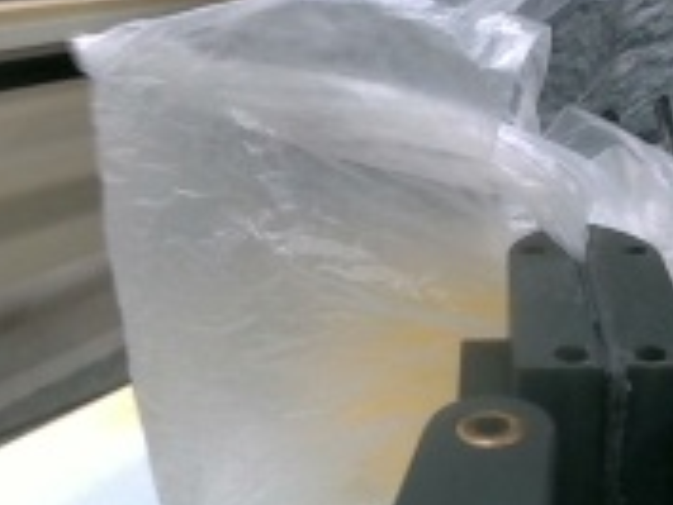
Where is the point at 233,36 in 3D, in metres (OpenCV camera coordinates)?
(-0.018, -0.039, 0.155)

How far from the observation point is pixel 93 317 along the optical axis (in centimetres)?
209.1

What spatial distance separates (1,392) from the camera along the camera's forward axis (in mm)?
1822

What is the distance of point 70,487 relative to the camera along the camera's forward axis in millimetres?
475

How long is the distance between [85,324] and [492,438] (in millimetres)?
2076

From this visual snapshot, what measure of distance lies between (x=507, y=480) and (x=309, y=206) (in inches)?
3.66

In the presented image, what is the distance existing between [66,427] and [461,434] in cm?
51.3

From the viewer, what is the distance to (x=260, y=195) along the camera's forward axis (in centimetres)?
15.5

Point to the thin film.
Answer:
(321, 286)

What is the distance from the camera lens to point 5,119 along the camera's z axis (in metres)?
1.66

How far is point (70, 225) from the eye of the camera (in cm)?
180.7

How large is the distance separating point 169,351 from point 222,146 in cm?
4.3

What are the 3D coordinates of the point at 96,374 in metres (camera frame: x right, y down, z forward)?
(-0.492, 0.257, 1.878)

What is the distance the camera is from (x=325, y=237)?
149 mm

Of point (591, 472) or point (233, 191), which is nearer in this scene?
point (591, 472)

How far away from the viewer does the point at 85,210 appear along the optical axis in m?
1.82
